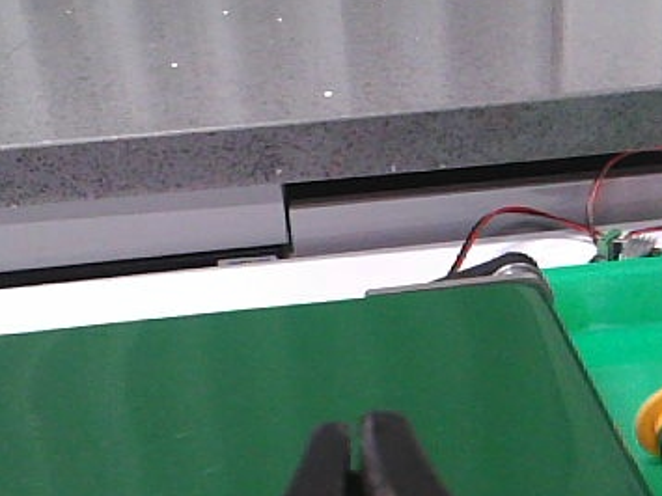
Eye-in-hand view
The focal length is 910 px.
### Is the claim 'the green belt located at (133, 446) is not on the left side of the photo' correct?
no

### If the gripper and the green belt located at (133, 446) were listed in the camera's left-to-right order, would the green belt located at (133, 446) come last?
no

